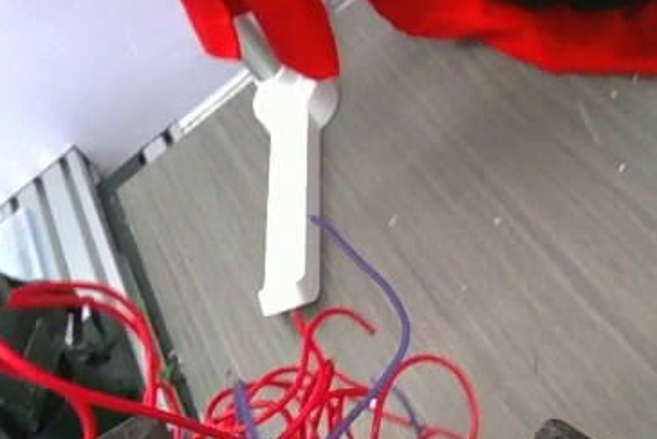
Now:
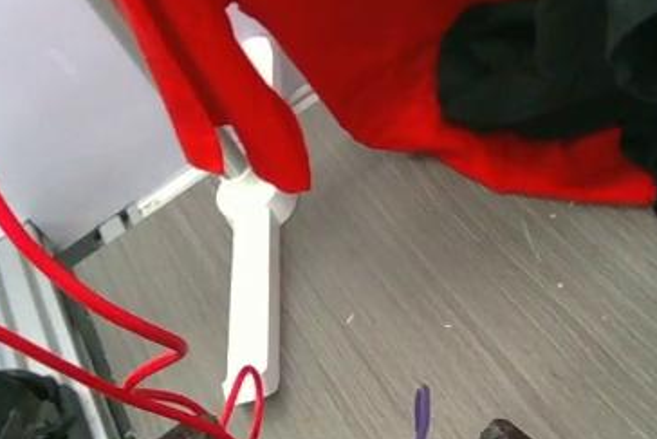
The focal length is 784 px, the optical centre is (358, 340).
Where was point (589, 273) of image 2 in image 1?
[654, 152]
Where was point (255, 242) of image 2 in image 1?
[293, 148]
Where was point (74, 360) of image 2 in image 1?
[119, 283]
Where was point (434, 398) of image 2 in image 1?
[481, 298]
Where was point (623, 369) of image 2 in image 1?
out of view
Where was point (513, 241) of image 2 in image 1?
[569, 124]
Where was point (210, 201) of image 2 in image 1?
[248, 110]
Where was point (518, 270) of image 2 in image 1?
[575, 155]
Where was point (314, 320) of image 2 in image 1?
[356, 225]
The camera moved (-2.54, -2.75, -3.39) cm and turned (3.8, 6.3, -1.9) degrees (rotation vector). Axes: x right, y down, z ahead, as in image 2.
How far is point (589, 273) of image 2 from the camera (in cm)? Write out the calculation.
Match in image 1: (654, 152)
Lens distortion: small
Without the rotation = (654, 152) rotated by (-3.8, -6.3, 1.9) degrees = (561, 220)
Shift in y = 220 - 273 = -53 px
Pixels from centre = 220 - 340 = -120 px
Depth = (focal length * move down - pixels from centre * move ahead) / shift = (784 * (-2.75) - (-120) * (-3.39)) / (-53) = (-2156 - 406.8) / (-53) = -2562.8 / (-53) = 48.4 cm
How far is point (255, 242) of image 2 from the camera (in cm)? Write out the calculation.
Match in image 1: (293, 148)
Lens distortion: small
Without the rotation = (293, 148) rotated by (-3.8, -6.3, 1.9) degrees = (212, 196)
Shift in y = 196 - 242 = -46 px
Pixels from centre = 196 - 340 = -144 px
Depth = (focal length * move down - pixels from centre * move ahead) / shift = (784 * (-2.75) - (-144) * (-3.39)) / (-46) = (-2156 - 488.16) / (-46) = -2644.16 / (-46) = 57.5 cm
